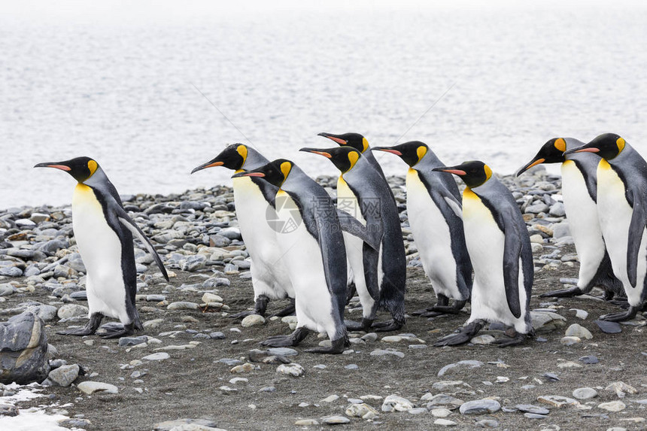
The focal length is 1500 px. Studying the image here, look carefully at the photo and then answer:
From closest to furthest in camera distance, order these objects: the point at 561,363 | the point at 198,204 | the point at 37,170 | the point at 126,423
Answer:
the point at 126,423, the point at 561,363, the point at 198,204, the point at 37,170

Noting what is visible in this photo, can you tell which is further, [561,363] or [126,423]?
[561,363]

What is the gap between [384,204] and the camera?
8.34 metres

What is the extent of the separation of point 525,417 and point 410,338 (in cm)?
220

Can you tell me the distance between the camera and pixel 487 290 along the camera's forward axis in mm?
7719

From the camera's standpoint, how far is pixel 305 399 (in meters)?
6.11

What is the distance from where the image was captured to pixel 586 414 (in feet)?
18.0

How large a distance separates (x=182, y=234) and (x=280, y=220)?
514 cm

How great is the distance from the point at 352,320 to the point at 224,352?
3.95 ft

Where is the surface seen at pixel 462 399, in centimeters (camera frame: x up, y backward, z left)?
(-73, -596, -55)

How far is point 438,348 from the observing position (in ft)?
24.3

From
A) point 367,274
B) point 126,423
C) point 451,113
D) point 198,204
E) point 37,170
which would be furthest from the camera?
point 451,113

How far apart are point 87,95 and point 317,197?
3761 cm

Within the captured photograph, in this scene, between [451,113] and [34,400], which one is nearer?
[34,400]

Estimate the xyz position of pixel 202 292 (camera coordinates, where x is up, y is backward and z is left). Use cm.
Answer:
(-51, -995, 80)

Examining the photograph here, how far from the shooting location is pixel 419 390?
20.4 ft

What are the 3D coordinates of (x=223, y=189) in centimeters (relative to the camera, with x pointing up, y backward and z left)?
(30, -1755, 117)

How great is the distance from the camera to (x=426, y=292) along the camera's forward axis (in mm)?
9812

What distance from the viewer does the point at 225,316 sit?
8.84 meters

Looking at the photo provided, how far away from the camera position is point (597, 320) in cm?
789

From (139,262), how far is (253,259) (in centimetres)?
277

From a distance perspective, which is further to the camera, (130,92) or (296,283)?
(130,92)

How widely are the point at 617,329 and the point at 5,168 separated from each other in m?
18.0
